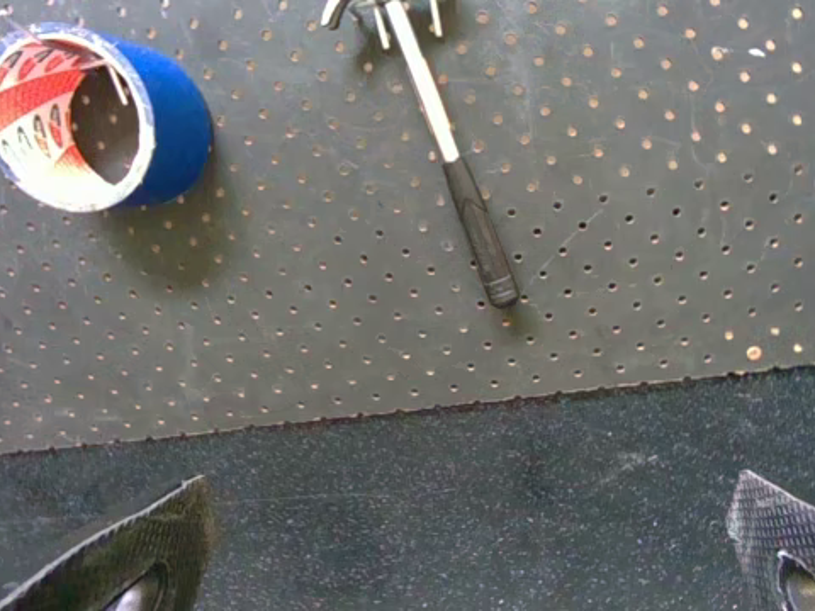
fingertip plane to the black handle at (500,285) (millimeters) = 220
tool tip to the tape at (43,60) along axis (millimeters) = 224
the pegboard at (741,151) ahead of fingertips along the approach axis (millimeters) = 225
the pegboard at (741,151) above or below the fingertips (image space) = above
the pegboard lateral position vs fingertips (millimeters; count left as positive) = -136
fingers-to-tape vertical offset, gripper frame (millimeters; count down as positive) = -54
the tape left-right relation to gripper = left
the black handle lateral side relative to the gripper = right
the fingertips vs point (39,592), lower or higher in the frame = higher
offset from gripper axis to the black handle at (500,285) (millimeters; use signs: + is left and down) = [-12, 68]
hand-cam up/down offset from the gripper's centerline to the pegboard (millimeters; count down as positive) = -10
